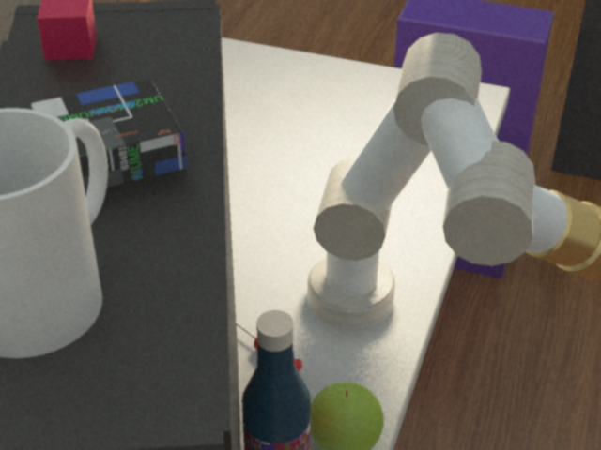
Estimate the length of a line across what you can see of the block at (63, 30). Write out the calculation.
Physical size ≈ 4.2 cm
Edge pixels: (39, 30), (95, 30)
Size in pixels = 95 - 39 = 56 px
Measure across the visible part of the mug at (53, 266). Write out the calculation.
Physical size ≈ 12.2 cm
Edge pixels: (53, 116), (53, 350)
Size in pixels = 350 - 116 = 234 px
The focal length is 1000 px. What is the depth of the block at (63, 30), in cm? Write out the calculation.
Depth = focal length × physical size / size in pixels = 1000 × 4.2 / 56 = 75.0 cm
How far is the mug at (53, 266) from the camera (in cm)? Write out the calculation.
Depth = focal length × physical size / size in pixels = 1000 × 12.2 / 234 = 52.1 cm
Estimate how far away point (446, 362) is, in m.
1.992
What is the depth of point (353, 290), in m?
1.103
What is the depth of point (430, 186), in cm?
132.3
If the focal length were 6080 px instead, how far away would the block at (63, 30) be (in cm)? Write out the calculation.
Depth = focal length × physical size / size in pixels = 6080 × 4.2 / 56 = 456.0 cm
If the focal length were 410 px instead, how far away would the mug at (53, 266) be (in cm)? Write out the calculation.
Depth = focal length × physical size / size in pixels = 410 × 12.2 / 234 = 21.4 cm
